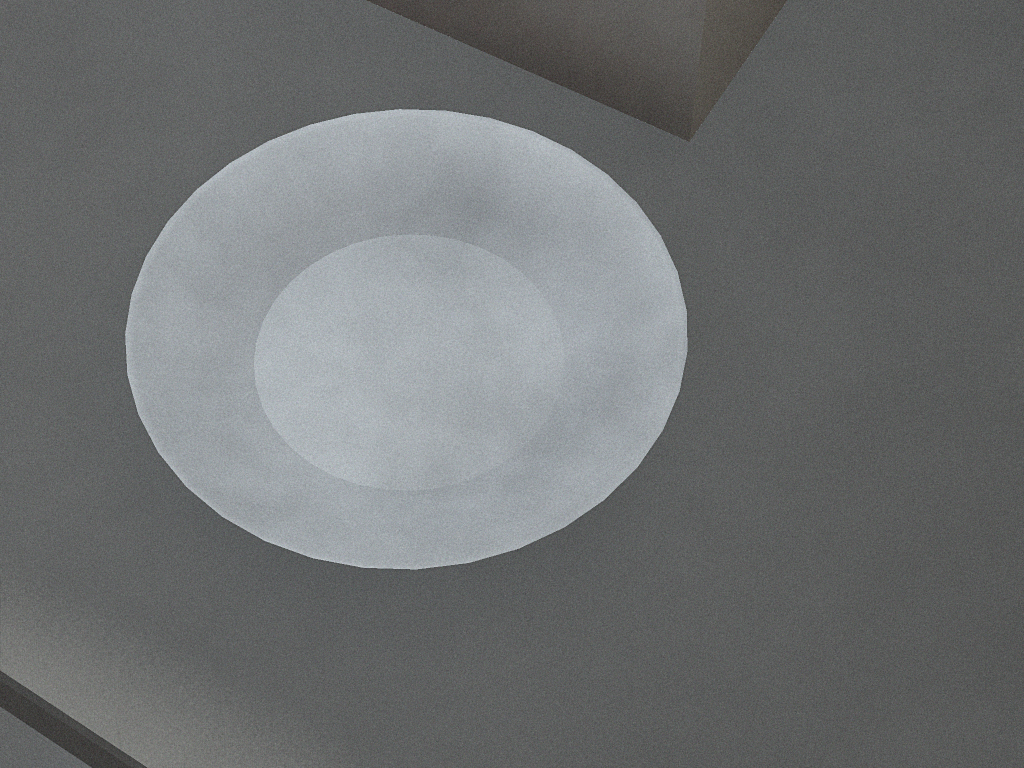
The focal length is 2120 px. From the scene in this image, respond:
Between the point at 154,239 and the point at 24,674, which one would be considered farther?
the point at 154,239

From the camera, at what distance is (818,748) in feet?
2.015

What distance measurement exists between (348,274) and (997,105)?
0.239 metres

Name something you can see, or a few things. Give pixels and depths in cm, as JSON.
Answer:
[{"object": "plate", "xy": [406, 339], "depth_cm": 68.8}]

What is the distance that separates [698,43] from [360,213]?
0.126 meters

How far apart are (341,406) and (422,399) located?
0.085ft

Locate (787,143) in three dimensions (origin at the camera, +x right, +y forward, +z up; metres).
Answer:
(0.096, 0.740, 0.084)

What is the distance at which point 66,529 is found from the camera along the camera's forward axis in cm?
65.2

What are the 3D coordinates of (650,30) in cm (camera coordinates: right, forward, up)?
(4.6, 70.7, 11.8)

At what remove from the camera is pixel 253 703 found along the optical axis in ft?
2.036

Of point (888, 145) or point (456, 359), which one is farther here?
point (888, 145)

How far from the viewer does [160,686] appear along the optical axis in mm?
623

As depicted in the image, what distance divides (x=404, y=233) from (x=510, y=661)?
160 mm

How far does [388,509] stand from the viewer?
2.124 feet

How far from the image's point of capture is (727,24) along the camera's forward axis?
2.354 ft

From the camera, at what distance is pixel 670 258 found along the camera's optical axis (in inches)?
26.87

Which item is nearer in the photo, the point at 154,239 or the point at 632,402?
the point at 632,402

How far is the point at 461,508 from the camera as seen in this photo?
2.121 feet
